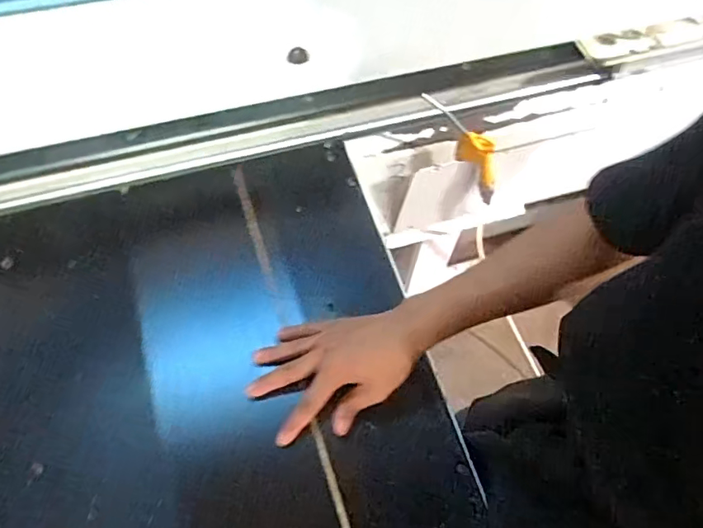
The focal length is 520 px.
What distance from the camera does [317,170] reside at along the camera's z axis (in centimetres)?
69.5

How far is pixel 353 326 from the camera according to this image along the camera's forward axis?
0.55 metres

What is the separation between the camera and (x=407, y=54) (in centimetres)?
60.2

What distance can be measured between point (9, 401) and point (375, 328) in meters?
0.40

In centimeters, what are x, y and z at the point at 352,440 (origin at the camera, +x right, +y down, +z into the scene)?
(0.1, 18.4, 54.7)

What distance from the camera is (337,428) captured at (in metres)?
0.54

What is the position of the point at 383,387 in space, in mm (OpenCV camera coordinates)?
(32, 125, 530)

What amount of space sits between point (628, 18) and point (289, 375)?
1.994 feet

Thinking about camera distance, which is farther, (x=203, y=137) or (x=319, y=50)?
(x=203, y=137)

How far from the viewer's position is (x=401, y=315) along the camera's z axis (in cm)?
53.8

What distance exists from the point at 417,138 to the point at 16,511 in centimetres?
64.4

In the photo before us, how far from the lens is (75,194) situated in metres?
0.69

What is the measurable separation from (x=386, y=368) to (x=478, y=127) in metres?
0.43

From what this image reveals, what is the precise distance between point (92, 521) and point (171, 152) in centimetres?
45.9

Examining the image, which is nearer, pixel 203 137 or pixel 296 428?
pixel 296 428

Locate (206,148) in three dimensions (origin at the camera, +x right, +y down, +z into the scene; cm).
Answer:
(-20.1, -16.0, 72.7)

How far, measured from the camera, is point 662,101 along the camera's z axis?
831 mm

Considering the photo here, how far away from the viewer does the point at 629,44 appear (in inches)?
30.79

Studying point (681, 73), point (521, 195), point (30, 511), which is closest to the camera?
point (30, 511)

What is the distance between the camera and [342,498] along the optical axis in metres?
0.52

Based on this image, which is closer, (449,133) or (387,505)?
(387,505)

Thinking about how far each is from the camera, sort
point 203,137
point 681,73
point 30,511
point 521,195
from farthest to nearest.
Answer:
point 521,195
point 681,73
point 203,137
point 30,511

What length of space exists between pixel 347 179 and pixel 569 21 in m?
0.33
